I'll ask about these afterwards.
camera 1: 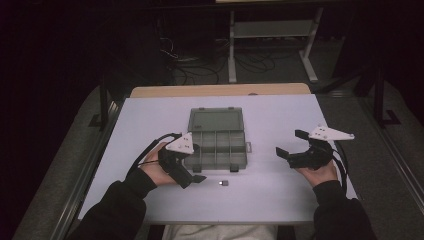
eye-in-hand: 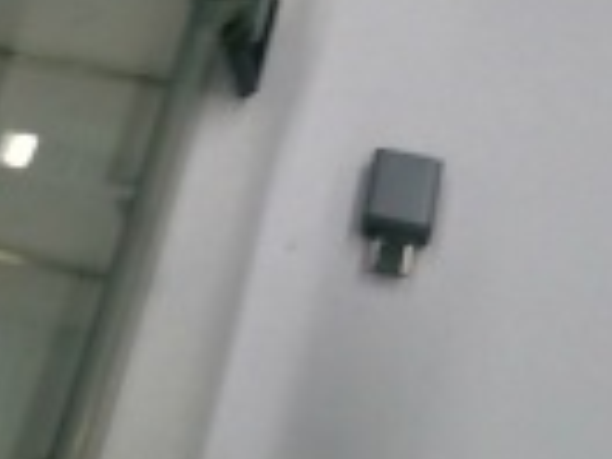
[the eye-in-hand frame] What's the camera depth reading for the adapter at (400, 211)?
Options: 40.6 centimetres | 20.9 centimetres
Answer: 20.9 centimetres
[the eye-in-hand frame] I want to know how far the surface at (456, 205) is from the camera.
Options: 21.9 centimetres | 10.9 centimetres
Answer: 21.9 centimetres
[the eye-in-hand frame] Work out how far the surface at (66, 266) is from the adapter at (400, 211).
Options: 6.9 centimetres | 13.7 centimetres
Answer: 6.9 centimetres
